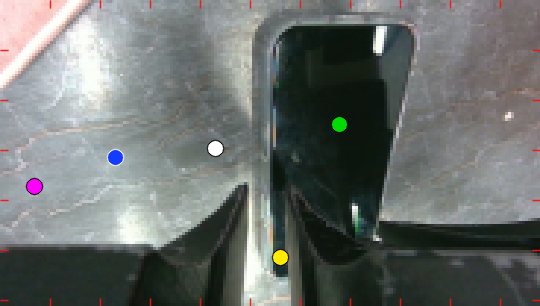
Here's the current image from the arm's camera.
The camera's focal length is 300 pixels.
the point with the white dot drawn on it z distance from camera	0.147 m
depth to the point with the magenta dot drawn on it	0.129 m
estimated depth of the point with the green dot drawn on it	0.150 m
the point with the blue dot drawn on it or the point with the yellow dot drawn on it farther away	The point with the yellow dot drawn on it
